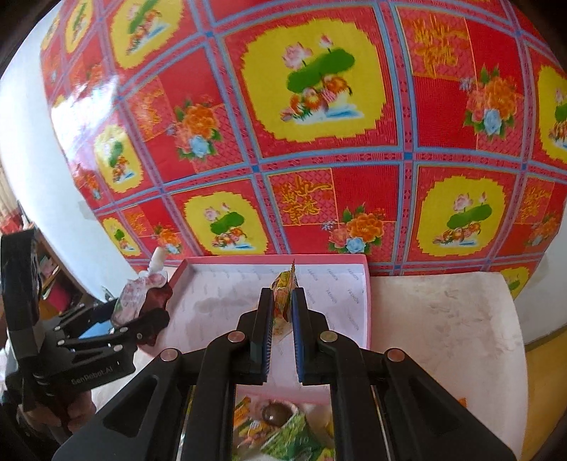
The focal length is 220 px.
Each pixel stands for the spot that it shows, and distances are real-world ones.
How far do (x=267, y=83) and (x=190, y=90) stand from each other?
7.8 centimetres

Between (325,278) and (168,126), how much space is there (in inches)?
10.36

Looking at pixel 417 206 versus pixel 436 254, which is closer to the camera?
pixel 417 206

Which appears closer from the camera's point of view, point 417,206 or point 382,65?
point 382,65

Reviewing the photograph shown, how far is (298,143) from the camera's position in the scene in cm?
18.2

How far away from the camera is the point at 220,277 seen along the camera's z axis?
12.60 inches

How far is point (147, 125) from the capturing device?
194 mm

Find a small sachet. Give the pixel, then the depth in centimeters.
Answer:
(284, 287), 12.6 centimeters

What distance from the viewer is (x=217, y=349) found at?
0.225 feet

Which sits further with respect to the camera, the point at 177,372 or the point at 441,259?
the point at 441,259

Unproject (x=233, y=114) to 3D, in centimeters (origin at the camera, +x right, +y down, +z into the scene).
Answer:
(-4.7, -11.4, 17.4)

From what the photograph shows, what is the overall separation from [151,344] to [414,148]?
278mm

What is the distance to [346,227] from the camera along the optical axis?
230mm

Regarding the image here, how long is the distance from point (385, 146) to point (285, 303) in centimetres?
14.9

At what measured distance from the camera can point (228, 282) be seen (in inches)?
12.17

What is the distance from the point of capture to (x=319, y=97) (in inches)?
5.87

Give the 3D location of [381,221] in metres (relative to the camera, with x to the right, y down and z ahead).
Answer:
(0.102, -0.017, 0.213)

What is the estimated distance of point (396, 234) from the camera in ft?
0.715
